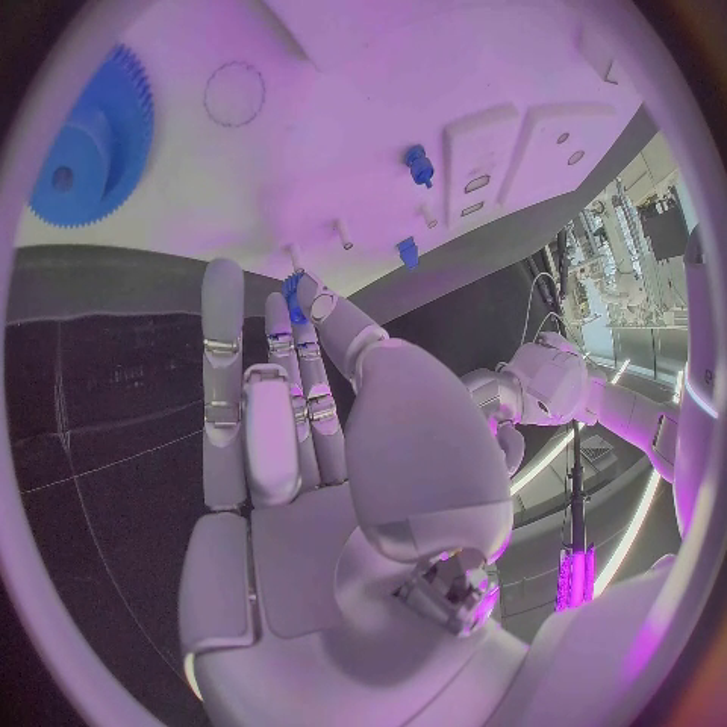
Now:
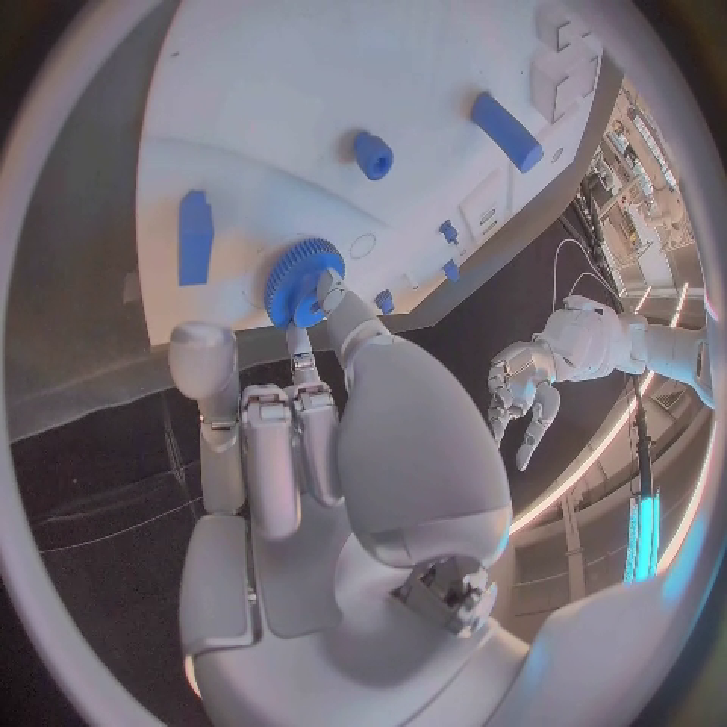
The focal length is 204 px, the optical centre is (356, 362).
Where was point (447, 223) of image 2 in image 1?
[421, 149]
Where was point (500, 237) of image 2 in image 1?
[473, 241]
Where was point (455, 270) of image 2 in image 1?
[413, 257]
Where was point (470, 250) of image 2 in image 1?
[438, 236]
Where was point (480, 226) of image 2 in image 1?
[463, 196]
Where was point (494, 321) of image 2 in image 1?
[439, 342]
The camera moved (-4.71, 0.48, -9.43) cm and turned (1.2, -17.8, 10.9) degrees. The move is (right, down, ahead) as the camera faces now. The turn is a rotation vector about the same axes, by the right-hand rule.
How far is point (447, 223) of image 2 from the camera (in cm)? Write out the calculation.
In image 1: (421, 149)
Lens distortion: too large to triangulate
Depth by eye ≈ 17.9 cm
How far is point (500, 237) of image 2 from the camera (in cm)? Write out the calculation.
In image 1: (473, 241)
Lens distortion: too large to triangulate
Depth by eye ≈ 30.0 cm
